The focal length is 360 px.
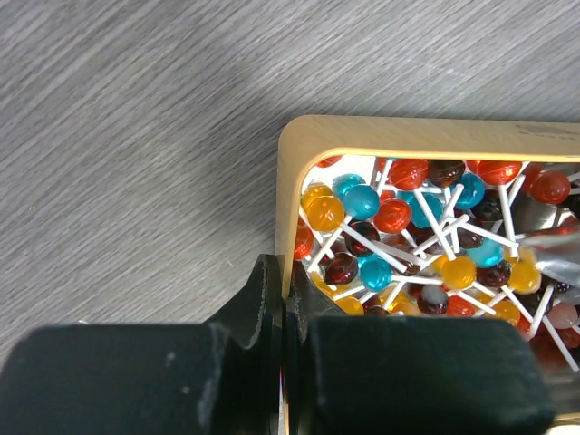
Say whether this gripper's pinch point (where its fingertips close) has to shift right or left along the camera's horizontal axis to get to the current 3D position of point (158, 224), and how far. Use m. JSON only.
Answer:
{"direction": "left", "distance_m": 0.056}

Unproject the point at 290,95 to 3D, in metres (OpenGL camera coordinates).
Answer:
(0.000, 0.050, -0.143)

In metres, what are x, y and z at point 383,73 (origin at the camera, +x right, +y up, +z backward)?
(0.038, 0.059, -0.144)

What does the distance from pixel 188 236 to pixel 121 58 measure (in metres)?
0.076

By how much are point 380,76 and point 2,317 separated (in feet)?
0.666

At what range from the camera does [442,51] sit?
0.143m

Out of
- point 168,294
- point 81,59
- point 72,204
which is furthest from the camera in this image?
point 168,294

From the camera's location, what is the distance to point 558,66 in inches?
5.94

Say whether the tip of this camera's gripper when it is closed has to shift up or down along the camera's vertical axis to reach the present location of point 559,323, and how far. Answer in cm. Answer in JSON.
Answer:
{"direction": "down", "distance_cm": 3.6}

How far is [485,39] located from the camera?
143 mm

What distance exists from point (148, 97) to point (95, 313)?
0.107 metres

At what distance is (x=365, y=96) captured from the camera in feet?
0.481

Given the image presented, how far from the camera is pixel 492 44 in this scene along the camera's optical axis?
144mm

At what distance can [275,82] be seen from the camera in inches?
5.53

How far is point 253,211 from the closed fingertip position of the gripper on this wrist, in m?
0.028

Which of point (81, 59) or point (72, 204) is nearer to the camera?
point (81, 59)

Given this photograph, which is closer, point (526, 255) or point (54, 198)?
point (54, 198)

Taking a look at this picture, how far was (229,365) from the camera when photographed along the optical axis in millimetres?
39

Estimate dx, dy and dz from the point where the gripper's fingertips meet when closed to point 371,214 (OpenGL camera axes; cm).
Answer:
(3.7, 2.0, -0.1)

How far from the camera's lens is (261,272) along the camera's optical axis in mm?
119

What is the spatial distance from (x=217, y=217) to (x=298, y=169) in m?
0.073

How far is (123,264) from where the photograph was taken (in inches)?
6.42

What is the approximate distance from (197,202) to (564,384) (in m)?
0.195

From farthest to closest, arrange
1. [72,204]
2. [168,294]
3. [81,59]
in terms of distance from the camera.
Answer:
1. [168,294]
2. [72,204]
3. [81,59]

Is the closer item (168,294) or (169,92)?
(169,92)

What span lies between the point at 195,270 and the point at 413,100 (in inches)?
4.88

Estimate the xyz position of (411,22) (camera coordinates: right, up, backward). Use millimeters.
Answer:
(47, 77, -138)
